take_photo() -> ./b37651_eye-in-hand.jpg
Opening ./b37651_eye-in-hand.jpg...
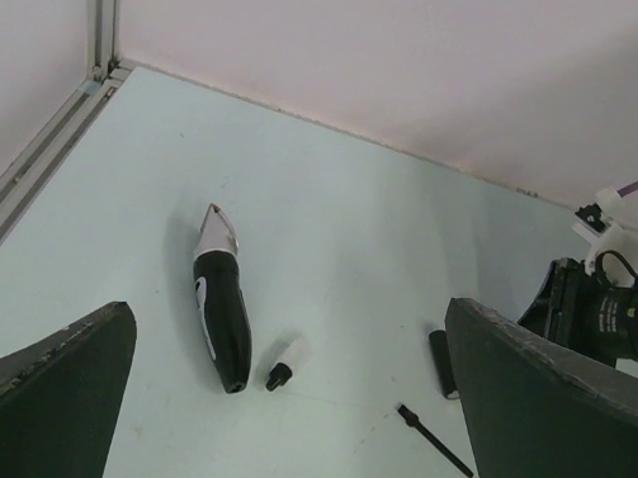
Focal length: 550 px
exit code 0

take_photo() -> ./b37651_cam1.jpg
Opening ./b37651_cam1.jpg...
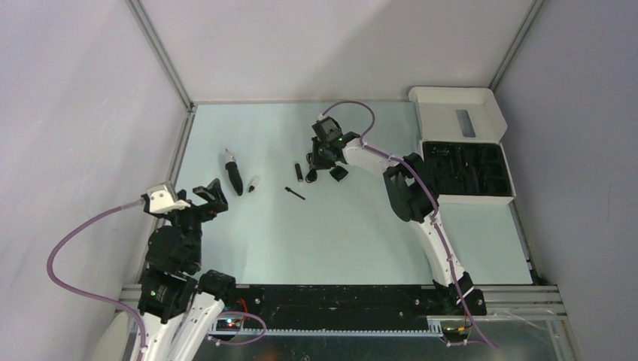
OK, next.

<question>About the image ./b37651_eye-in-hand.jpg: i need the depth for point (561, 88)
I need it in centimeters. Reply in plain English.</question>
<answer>It's about 68.8 cm away.</answer>
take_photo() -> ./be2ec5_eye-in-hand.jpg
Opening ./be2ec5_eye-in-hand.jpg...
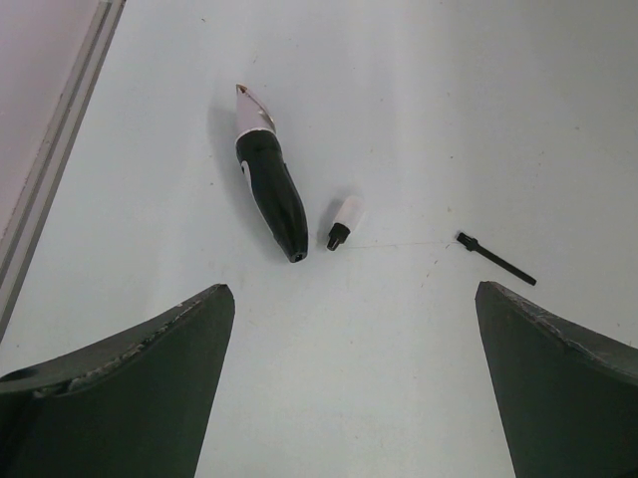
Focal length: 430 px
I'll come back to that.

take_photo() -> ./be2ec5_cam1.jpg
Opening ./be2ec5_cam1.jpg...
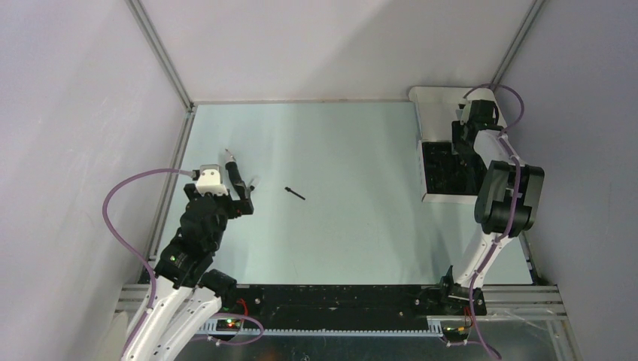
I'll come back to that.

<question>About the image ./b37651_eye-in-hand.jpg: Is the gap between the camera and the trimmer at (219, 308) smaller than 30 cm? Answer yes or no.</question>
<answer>no</answer>
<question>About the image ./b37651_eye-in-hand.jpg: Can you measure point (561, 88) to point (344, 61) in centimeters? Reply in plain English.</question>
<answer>The distance is about 27.1 cm.</answer>
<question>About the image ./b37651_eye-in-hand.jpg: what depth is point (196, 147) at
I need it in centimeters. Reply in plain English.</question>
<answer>It's 63.2 cm away.</answer>
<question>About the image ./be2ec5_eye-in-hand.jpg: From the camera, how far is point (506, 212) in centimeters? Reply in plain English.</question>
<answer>It's about 40.0 cm away.</answer>
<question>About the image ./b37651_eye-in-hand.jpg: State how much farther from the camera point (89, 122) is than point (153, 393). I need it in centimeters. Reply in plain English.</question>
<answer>20.8 cm farther.</answer>
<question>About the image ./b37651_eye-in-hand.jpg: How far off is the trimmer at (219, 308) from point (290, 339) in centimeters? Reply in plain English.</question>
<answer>roughly 7.7 cm</answer>
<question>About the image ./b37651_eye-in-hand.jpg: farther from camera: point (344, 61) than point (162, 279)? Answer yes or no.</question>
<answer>yes</answer>
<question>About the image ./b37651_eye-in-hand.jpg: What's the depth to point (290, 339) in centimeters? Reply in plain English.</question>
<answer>Point (290, 339) sits about 49.5 cm away.</answer>
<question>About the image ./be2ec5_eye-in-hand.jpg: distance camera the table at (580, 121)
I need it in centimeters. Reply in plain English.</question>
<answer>Looks like 44.5 cm.</answer>
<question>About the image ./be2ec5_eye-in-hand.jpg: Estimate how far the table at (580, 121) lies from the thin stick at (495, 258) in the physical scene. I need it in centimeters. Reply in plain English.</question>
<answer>20.6 cm or so.</answer>
